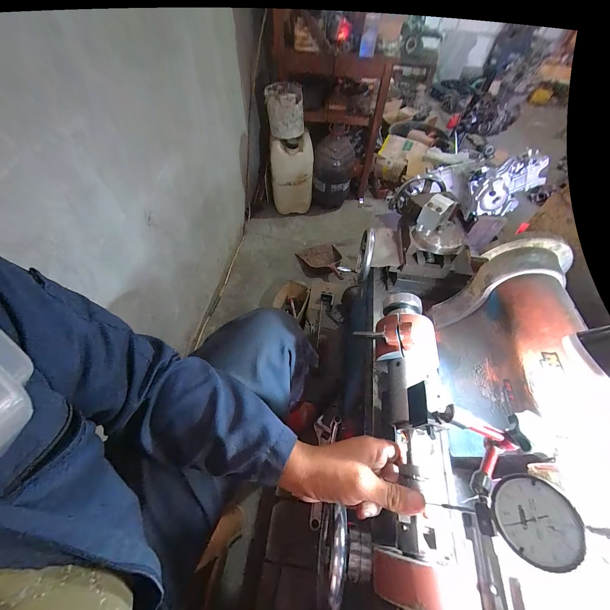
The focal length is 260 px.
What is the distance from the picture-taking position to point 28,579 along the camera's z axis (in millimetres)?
164

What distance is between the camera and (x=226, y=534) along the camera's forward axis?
687 mm

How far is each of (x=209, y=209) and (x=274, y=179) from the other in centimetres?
69.1

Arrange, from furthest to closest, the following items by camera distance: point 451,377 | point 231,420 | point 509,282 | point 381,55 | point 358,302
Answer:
point 381,55, point 358,302, point 451,377, point 509,282, point 231,420

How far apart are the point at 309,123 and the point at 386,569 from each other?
1881 mm

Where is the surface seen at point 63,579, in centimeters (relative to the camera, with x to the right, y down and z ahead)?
(-16.9, 19.2, 18.5)

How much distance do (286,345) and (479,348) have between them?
0.335 meters

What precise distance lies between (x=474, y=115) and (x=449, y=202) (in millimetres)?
2164

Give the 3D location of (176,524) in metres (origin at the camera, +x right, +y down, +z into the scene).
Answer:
(-0.171, 0.291, 0.350)

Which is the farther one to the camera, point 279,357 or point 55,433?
point 279,357

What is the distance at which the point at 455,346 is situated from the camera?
20.10 inches

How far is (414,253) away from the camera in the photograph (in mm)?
621

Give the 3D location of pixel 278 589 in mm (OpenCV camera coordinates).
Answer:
(-65, 703, 652)

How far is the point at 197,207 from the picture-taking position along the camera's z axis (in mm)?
1038

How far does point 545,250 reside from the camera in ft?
1.366

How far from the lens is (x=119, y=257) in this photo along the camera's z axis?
2.300 feet

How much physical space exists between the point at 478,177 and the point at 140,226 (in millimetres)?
1611

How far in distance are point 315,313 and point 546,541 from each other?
0.986 m

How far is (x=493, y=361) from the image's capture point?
42.6 cm

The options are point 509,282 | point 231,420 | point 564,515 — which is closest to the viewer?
point 564,515

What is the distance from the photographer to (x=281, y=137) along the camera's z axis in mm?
1539

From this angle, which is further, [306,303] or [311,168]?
[311,168]

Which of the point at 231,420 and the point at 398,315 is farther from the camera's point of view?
the point at 398,315
